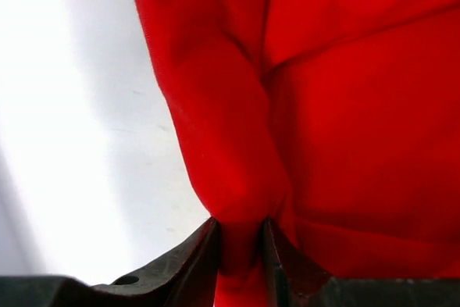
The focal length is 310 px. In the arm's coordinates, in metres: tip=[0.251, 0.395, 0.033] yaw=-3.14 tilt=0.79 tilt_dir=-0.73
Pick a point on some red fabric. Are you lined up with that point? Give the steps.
Red fabric: at (333, 117)
Spot straight below the gripper: (265, 209)
Offset right in the picture ≈ 0.034 m
Offset up in the picture ≈ 0.052 m
Picture right, in the arm's axes = (cos(yaw), sin(yaw)) = (cos(-3.14), sin(-3.14)) = (-1.000, -0.002)
Picture up, in the arm's axes = (-sin(yaw), cos(yaw)) = (0.002, -1.000)
Move = offset right × picture right + offset up × picture up = 0.034 × (-1.000, -0.002) + 0.052 × (0.002, -1.000) = (-0.034, -0.052) m
Target = tip + move = (0.251, 0.395) + (-0.034, -0.052) = (0.217, 0.343) m
Distance to move = √((-0.034)² + (-0.052)²) = 0.062 m
Lined up (within 0.02 m)? 0.062 ≥ 0.02, so no
